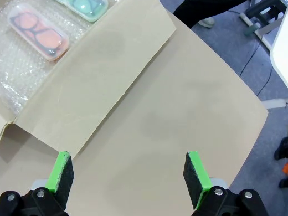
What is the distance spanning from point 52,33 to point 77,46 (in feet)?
0.43

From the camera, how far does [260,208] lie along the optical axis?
82mm

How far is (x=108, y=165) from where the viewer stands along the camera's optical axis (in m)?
0.38

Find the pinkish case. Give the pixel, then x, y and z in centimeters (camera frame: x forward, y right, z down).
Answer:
(38,30), at (36.0, -22.3, -16.3)

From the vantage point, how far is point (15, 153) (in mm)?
336

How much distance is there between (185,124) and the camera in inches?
16.66

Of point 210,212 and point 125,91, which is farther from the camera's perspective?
point 125,91

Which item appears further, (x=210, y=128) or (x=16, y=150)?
(x=210, y=128)

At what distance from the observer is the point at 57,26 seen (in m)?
0.37

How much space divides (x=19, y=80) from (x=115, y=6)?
9.23 inches

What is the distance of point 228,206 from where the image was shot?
90 millimetres

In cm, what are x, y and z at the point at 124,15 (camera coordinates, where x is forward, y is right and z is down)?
(32.1, -3.3, -16.1)

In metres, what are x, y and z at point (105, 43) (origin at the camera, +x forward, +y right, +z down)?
(0.316, -0.063, -0.107)

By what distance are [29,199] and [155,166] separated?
0.33m

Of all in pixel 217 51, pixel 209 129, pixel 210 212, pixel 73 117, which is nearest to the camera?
pixel 210 212

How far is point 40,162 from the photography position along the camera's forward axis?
0.35 meters

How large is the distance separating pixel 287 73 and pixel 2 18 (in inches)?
32.46

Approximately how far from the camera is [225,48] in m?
1.51
